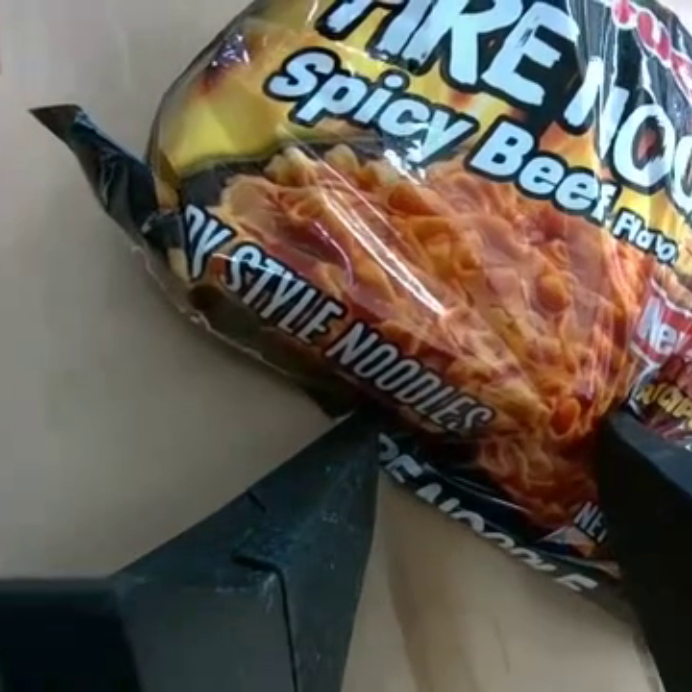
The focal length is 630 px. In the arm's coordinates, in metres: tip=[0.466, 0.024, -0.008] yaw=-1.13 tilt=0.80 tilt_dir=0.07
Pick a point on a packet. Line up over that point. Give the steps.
Packet: at (502, 291)
Spot straight below the gripper: (499, 453)
Gap right in the picture ≈ -0.011 m
Gap up in the picture ≈ 0.016 m
Picture right, in the arm's axes = (cos(yaw), sin(yaw)) = (cos(-1.13), sin(-1.13)) = (0.427, -0.904)
Picture up, in the arm's axes = (-sin(yaw), cos(yaw)) = (0.904, 0.427)
Move = gap right × picture right + gap up × picture up = -0.011 × (0.427, -0.904) + 0.016 × (0.904, 0.427) = (0.010, 0.017) m
Goal = tip + move = (0.466, 0.024) + (0.010, 0.017) = (0.476, 0.041) m
Distance to move = √(0.010² + 0.017²) = 0.01972 m
Lined up to begin with (within 0.02 m)? 0.01972 < 0.02, so yes
